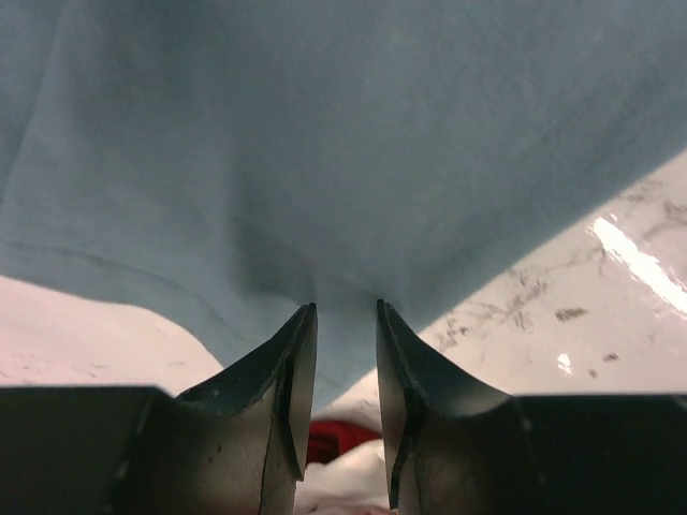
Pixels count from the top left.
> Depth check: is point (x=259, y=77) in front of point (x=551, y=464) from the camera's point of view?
No
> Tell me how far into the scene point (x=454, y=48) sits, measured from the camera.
10 cm
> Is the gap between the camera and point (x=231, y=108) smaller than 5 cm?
No
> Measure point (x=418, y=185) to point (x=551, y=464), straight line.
10 cm
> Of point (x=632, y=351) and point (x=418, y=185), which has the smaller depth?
Point (x=418, y=185)
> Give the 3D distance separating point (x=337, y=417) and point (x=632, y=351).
14 cm
